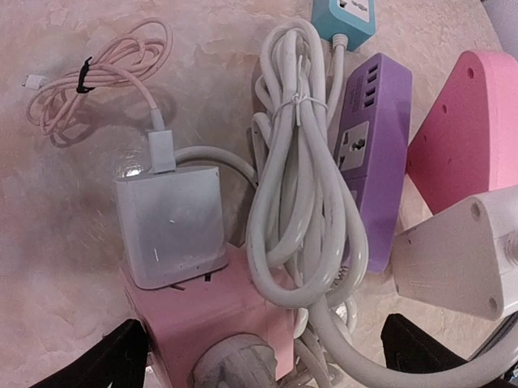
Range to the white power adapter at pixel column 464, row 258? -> 100 mm.
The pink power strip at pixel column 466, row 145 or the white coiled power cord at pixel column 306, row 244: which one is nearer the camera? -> The white coiled power cord.
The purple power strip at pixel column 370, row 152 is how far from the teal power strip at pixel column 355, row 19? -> 125 mm.
